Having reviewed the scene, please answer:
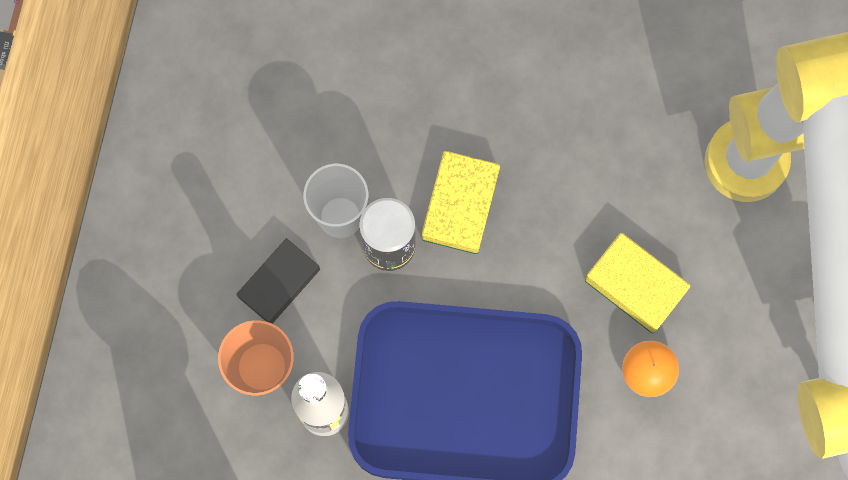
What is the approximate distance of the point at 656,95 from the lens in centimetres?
208.9

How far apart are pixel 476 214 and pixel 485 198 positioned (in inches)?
0.92

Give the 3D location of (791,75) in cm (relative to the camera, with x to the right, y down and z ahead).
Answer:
(37.1, -16.6, 164.2)

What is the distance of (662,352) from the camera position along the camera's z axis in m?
1.957

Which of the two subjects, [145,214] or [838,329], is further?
[145,214]

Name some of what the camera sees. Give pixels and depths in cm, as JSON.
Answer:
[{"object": "cup", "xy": [255, 357], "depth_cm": 201.0}, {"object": "bottle", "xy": [320, 403], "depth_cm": 180.6}]

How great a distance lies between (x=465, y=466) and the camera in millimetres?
1982

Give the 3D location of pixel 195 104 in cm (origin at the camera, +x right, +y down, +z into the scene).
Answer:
(-29.3, -17.4, 208.6)

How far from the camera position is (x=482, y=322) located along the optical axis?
202.1 cm

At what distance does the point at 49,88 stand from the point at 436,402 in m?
0.597

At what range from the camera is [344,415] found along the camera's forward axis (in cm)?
193.5

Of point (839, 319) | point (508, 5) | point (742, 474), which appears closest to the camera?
point (839, 319)

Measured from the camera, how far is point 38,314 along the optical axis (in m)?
1.978

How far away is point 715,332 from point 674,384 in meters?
0.098

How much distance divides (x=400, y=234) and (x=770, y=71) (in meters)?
0.547

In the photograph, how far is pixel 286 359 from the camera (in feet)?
6.515

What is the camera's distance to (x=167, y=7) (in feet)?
6.937

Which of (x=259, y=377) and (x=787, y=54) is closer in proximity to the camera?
(x=787, y=54)
